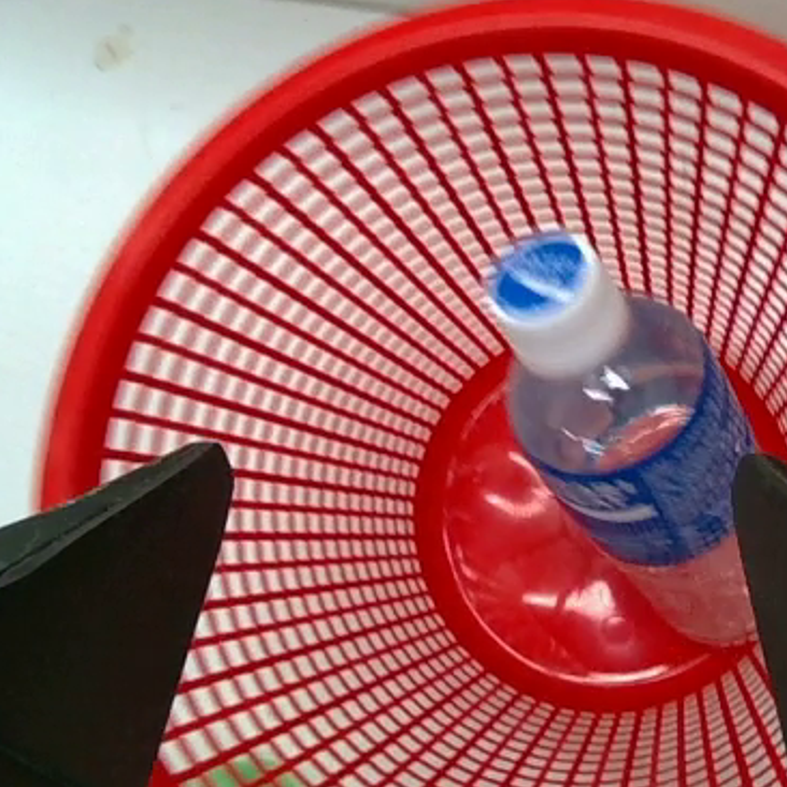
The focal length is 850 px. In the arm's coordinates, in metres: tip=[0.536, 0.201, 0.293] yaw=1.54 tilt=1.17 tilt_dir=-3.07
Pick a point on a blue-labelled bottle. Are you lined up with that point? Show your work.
Blue-labelled bottle: at (626, 418)
Going straight down, the gripper lands at: (642, 562)
Gap right in the picture ≈ 0.017 m
Gap up in the picture ≈ 0.029 m
Picture right, in the arm's axes = (cos(yaw), sin(yaw)) = (cos(1.54), sin(1.54)) = (0.031, 1.000)
Picture up, in the arm's axes = (-sin(yaw), cos(yaw)) = (-1.000, 0.031)
Move = gap right × picture right + gap up × picture up = 0.017 × (0.031, 1.000) + 0.029 × (-1.000, 0.031) = (-0.028, 0.018) m
New position = tip + move = (0.536, 0.201) + (-0.028, 0.018) = (0.508, 0.219) m
Distance to move = √((-0.028)² + 0.018²) = 0.033 m
Lined up (within 0.02 m)? 0.033 ≥ 0.02, so no
